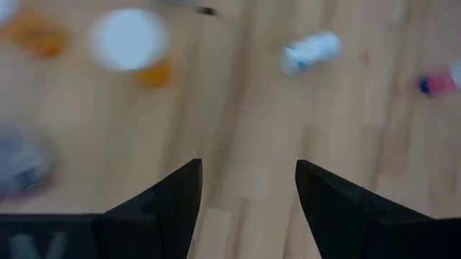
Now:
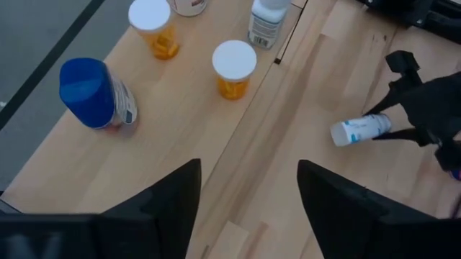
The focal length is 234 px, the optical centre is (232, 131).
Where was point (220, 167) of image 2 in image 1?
[181, 155]
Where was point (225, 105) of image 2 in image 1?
[151, 95]
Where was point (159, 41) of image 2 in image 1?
[20, 36]
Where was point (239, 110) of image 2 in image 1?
[170, 97]
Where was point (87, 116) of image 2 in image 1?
out of view
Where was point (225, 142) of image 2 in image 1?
[165, 142]
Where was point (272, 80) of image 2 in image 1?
[212, 37]
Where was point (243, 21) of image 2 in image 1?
out of view
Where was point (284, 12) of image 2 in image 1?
out of view
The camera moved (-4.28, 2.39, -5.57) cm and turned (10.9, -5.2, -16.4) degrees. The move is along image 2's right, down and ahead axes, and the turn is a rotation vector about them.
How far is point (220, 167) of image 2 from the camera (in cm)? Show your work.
Match in image 1: (181, 155)
Lens distortion: small
Without the rotation = (181, 155) rotated by (-10.9, 5.2, 16.4) degrees = (190, 187)
Shift in x = 190 − 220 = -30 px
Pixels from centre = 190 − 232 = -42 px
Depth = (focal length × move right − pixels from centre × move ahead) / shift = (234 × (-4.28) − (-42) × (-5.57)) / (-30) = (-1001.52 − 233.94) / (-30) = -1235.46 / (-30) = 41.2 cm
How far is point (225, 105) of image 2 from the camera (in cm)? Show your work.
Match in image 1: (151, 95)
Lens distortion: small
Without the rotation = (151, 95) rotated by (-10.9, 5.2, 16.4) degrees = (182, 122)
Shift in x = 182 − 225 = -43 px
Pixels from centre = 182 − 232 = -50 px
Depth = (focal length × move right − pixels from centre × move ahead) / shift = (234 × (-4.28) − (-50) × (-5.57)) / (-43) = (-1001.52 − 278.5) / (-43) = -1280.02 / (-43) = 29.8 cm
